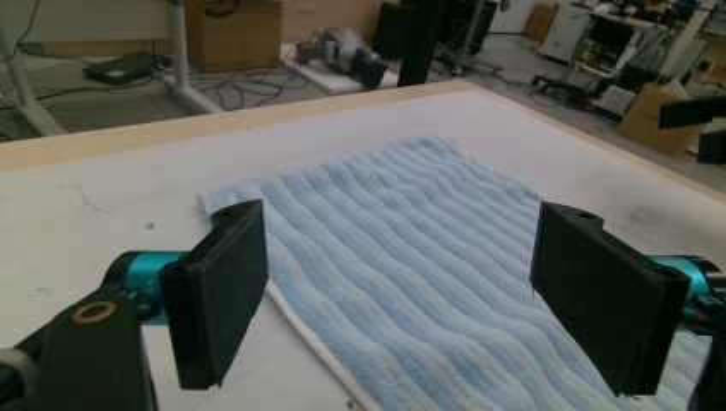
From the viewpoint of this shot, is the spot at pixel [202, 201] under 15 inches away?

yes

What is the depth value of the spot at pixel [601, 254]? No need to be exact.

3 inches from the camera.

How far away from the viewer does the spot at pixel [368, 360] sit? No need to be exact.

It's roughly 7 inches from the lens.

Which lies at a shorter distance from the camera: the spot at pixel [656, 108] or the spot at pixel [533, 149]?

Looks like the spot at pixel [533, 149].

What's the depth of the spot at pixel [396, 55] in this frame? No need to be exact.

Roughly 118 inches from the viewpoint.

distance from camera to the spot at pixel [471, 314]? No need to be exact.

Somewhere near 8 inches.

